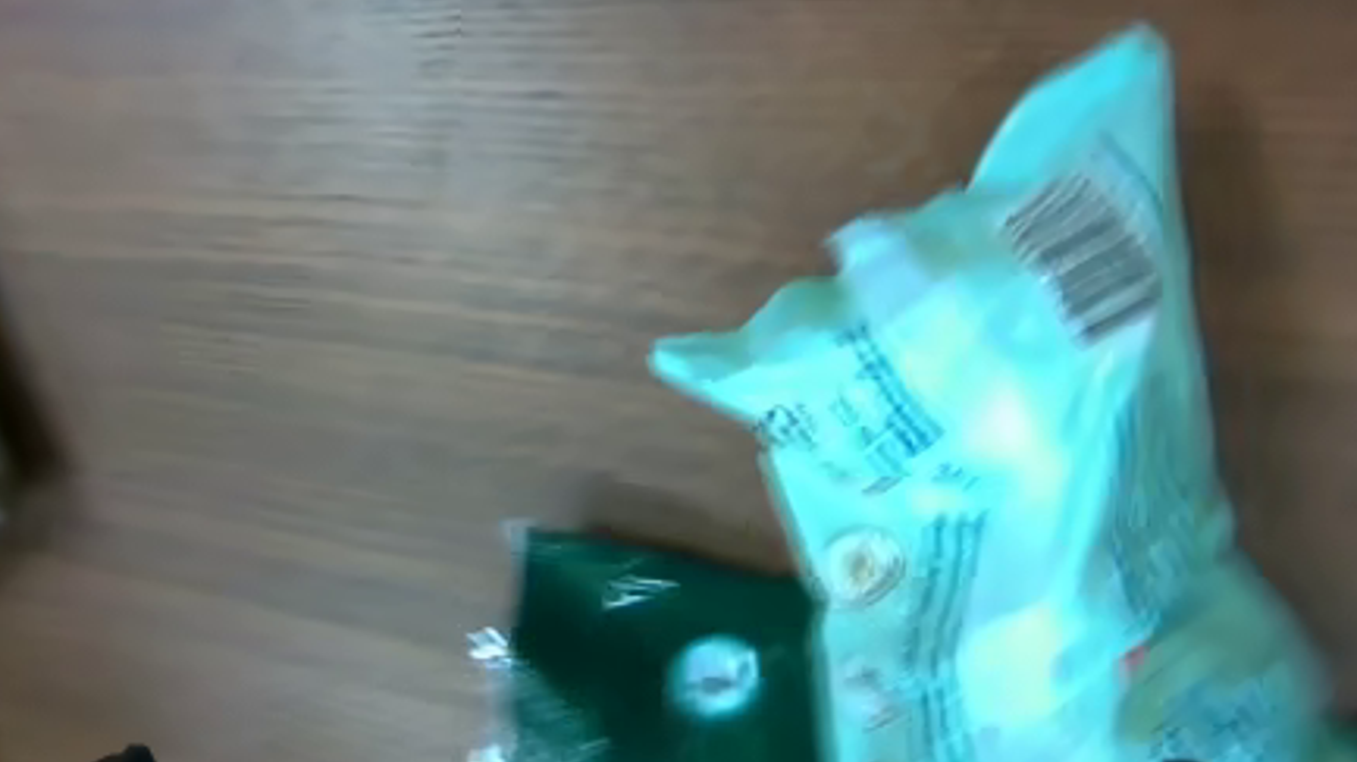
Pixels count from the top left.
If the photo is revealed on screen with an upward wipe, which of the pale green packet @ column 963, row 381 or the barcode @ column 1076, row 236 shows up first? The pale green packet
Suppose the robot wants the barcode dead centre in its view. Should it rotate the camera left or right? Right
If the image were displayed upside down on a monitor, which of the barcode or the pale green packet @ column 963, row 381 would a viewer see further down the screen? The barcode
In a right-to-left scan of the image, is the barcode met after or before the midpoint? Before
